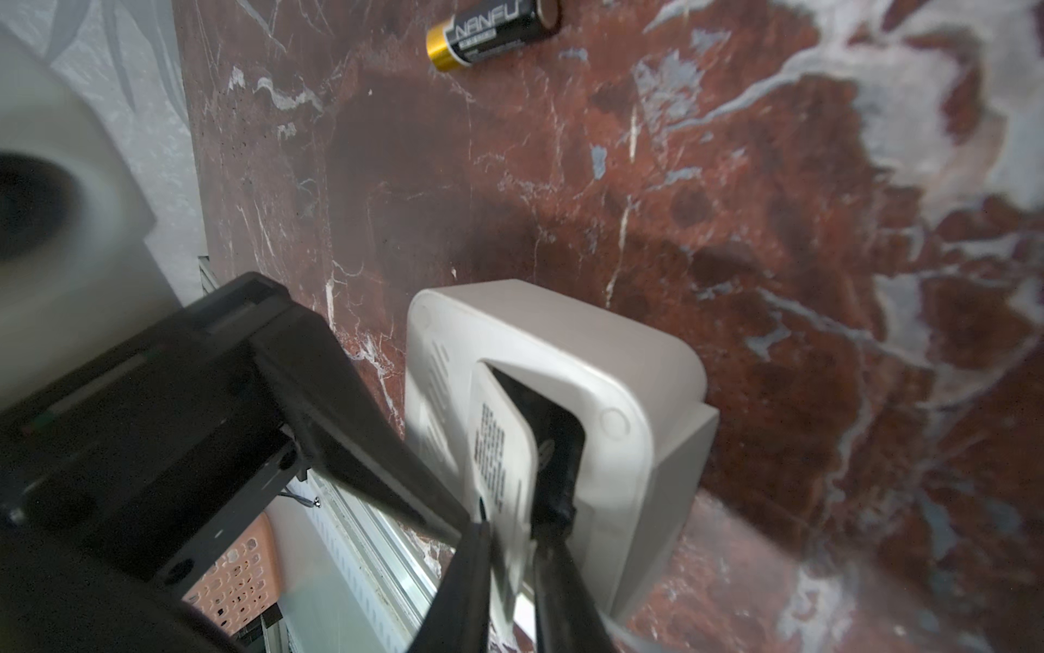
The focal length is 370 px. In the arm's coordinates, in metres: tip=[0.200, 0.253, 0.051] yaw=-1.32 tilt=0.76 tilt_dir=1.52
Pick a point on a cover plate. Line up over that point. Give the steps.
Cover plate: pixel (501, 452)
Where the gripper would land: (600, 459)
Error right in the picture: about -0.001 m
Error up in the picture: about 0.024 m
Picture right, in the arm's axes = (cos(yaw), sin(yaw)) = (cos(-1.32), sin(-1.32)) = (0.248, -0.969)
Picture up, in the arm's axes = (-sin(yaw), cos(yaw)) = (0.969, 0.248)
Move = error right * picture right + error up * picture up = -0.001 * (0.248, -0.969) + 0.024 * (0.969, 0.248) = (0.023, 0.007) m
Target = tip + move = (0.200, 0.253) + (0.023, 0.007) = (0.223, 0.260) m
Length of the move = sqrt(0.023^2 + 0.007^2) = 0.024 m
Lined up before the move (within 0.02 m)? 0.024 >= 0.02, so no
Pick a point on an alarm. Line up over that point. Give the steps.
Alarm: pixel (564, 350)
Where the gripper would land: (600, 459)
Error right in the picture: about 0.008 m (as if seen from straight overhead; perspective puts the point's pixel left of the landing spot)
Error up in the picture: about 0.047 m
Picture right, in the arm's axes = (cos(yaw), sin(yaw)) = (cos(-1.32), sin(-1.32)) = (0.248, -0.969)
Picture up, in the arm's axes = (-sin(yaw), cos(yaw)) = (0.969, 0.248)
Move = error right * picture right + error up * picture up = 0.008 * (0.248, -0.969) + 0.047 * (0.969, 0.248) = (0.048, 0.004) m
Target = tip + move = (0.200, 0.253) + (0.048, 0.004) = (0.248, 0.257) m
Length of the move = sqrt(0.048^2 + 0.004^2) = 0.048 m
Lined up before the move (within 0.02 m)? 0.048 >= 0.02, so no
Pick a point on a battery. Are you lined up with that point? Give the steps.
Battery: pixel (491, 33)
Where the gripper would land: (600, 459)
Error right in the picture: about -0.039 m
Error up in the picture: about 0.126 m
Picture right, in the arm's axes = (cos(yaw), sin(yaw)) = (cos(-1.32), sin(-1.32)) = (0.248, -0.969)
Picture up, in the arm's axes = (-sin(yaw), cos(yaw)) = (0.969, 0.248)
Move = error right * picture right + error up * picture up = -0.039 * (0.248, -0.969) + 0.126 * (0.969, 0.248) = (0.112, 0.069) m
Target = tip + move = (0.200, 0.253) + (0.112, 0.069) = (0.312, 0.322) m
Length of the move = sqrt(0.112^2 + 0.069^2) = 0.132 m
Lined up (within 0.02 m)? 0.132 >= 0.02, so no
